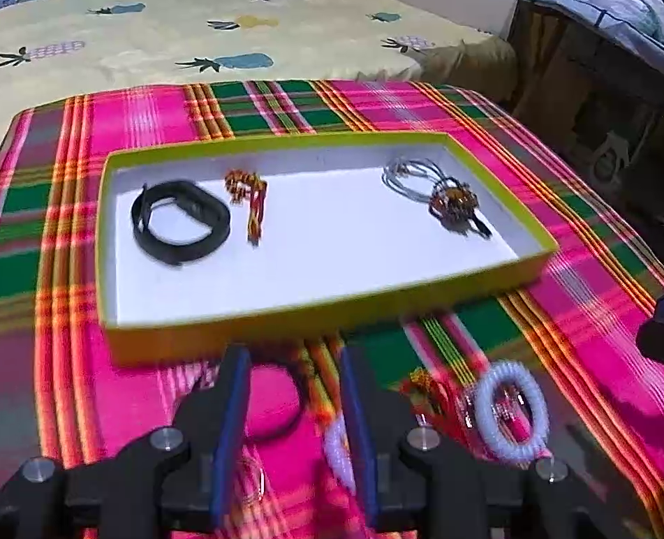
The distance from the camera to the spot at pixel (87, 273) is 8.7 in.
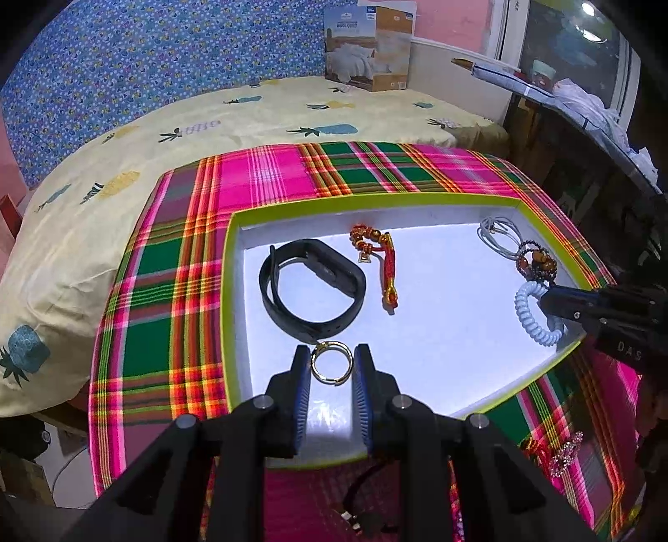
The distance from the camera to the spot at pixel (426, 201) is 7.4 in.
